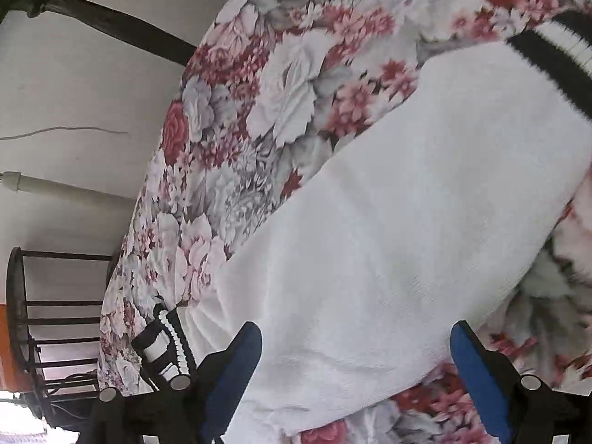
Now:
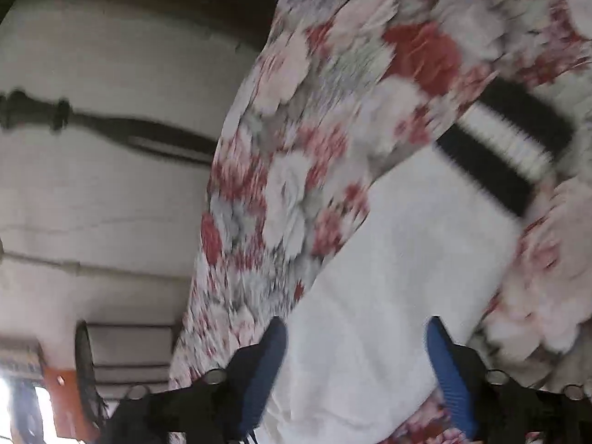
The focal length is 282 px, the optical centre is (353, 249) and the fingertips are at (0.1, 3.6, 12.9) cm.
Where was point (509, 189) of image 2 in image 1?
[588, 98]
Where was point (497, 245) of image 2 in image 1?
[574, 147]
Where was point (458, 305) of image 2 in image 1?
[524, 208]
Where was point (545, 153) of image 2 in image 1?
out of view
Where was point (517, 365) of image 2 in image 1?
out of view
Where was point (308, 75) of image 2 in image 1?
out of view
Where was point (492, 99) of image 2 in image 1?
[571, 19]
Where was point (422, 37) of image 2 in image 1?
out of view
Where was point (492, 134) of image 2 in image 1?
[573, 46]
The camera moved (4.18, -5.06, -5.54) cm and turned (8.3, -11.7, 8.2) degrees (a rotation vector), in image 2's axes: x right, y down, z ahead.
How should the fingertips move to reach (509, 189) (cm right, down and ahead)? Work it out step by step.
Match in image 1: (588, 98)
Lens distortion: too large to triangulate
Depth by eye ≈ 13.1 cm
Right of the camera ≈ 8.3 cm
Down from the camera ≈ -3.2 cm
Offset = (right, down, depth) - fingertips = (8.3, -3.2, 13.1) - (0.1, 3.6, 12.9) = (8.2, -6.8, 0.2) cm
Is that point where the fingertips would close? no
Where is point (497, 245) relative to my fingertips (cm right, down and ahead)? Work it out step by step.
Match in image 1: (574, 147)
Lens distortion: too large to triangulate
Depth by eye ≈ 14.3 cm
Right of the camera ≈ 8.0 cm
Down from the camera ≈ -0.2 cm
Offset = (right, down, depth) - fingertips = (8.0, -0.2, 14.3) - (0.1, 3.6, 12.9) = (7.9, -3.8, 1.4) cm
Is that point where the fingertips would close? no
